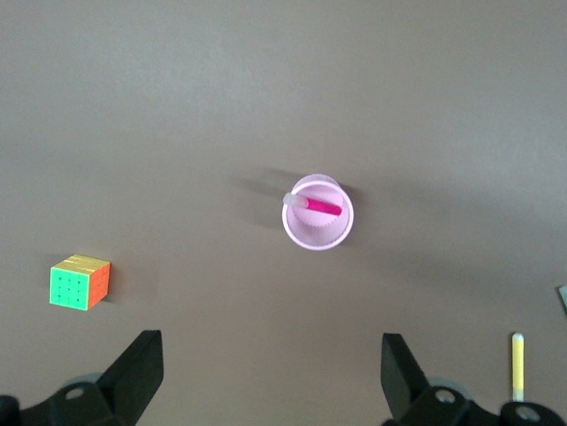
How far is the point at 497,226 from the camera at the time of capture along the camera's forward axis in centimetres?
55.2

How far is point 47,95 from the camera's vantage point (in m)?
0.56

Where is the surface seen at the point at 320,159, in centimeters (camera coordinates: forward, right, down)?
(55.2, 5.4, -7.9)

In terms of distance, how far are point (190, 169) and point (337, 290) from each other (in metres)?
0.30

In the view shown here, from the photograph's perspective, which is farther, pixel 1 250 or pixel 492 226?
pixel 1 250

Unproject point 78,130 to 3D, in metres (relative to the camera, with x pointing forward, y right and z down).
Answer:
(0.570, -0.309, -0.124)

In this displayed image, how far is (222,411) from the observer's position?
65.9cm

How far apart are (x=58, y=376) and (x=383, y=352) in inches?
28.12

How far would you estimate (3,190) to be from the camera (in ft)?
1.97

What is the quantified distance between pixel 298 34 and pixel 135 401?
0.50 m

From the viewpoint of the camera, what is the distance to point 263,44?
52.3 centimetres

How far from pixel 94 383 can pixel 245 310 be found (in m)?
0.51

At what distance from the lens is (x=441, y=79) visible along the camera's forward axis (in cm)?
51.3

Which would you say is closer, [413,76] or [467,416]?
[467,416]

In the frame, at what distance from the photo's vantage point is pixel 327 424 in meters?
0.65

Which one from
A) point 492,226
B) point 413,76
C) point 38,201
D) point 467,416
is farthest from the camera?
point 38,201

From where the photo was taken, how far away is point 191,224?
23.18 inches

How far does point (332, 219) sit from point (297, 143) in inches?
4.91

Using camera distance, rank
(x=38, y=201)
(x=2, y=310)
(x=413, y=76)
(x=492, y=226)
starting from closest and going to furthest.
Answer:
1. (x=413, y=76)
2. (x=492, y=226)
3. (x=38, y=201)
4. (x=2, y=310)

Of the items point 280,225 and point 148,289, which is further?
point 148,289

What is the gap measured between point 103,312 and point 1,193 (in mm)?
248

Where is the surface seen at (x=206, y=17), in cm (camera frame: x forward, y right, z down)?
(52.1, -10.7, -27.2)

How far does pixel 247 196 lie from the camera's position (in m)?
0.57
